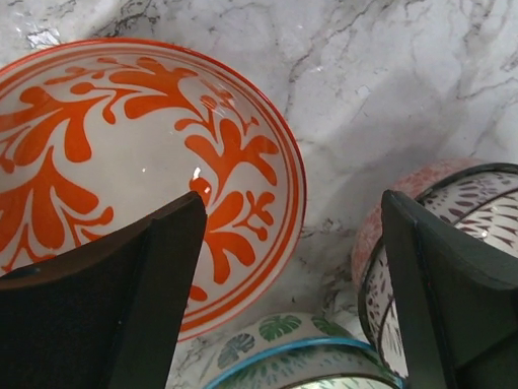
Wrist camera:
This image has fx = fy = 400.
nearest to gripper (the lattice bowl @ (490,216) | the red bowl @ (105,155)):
red bowl
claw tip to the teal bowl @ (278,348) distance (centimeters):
7.6
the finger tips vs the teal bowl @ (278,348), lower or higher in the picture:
higher
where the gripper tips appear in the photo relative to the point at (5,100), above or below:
below
